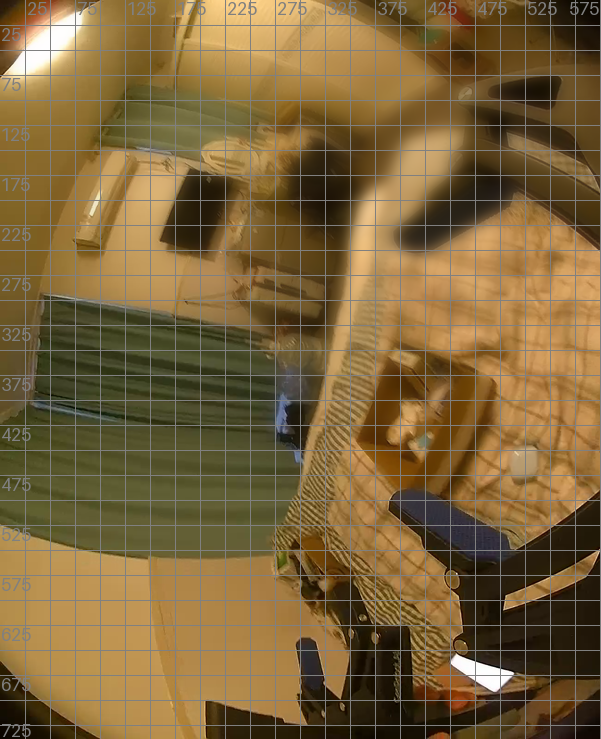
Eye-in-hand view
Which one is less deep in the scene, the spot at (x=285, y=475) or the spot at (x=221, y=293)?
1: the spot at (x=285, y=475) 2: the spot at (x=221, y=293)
1

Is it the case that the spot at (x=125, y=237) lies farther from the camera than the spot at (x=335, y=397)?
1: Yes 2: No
1

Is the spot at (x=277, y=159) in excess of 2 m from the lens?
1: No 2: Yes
1

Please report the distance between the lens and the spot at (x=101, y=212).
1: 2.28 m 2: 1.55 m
2

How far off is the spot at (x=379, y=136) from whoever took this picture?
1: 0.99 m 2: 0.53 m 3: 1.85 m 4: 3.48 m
3

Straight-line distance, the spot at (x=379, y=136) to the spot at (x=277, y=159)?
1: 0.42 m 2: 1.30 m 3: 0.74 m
2

